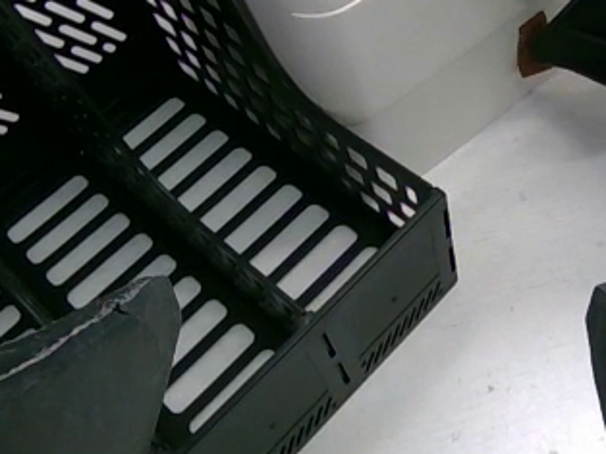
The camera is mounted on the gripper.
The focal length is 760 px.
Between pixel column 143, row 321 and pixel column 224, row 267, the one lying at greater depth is pixel column 224, row 267.
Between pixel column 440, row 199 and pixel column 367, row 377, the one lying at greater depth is pixel column 367, row 377.
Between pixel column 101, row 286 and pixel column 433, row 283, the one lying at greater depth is pixel column 101, row 286.
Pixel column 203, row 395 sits 41.2 centimeters from the camera.
